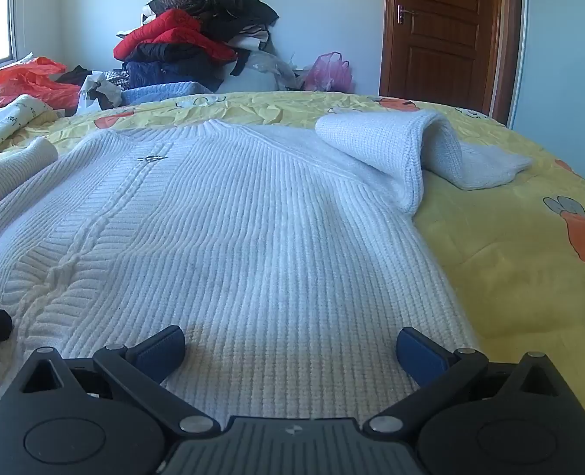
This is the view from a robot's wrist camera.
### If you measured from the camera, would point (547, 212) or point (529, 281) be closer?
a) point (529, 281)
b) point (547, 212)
a) point (529, 281)

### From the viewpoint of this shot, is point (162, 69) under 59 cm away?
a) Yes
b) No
b) No

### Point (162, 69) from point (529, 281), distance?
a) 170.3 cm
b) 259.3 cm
a) 170.3 cm

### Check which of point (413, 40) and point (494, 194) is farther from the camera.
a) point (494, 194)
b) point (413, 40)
b) point (413, 40)

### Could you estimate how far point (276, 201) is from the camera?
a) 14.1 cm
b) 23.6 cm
b) 23.6 cm

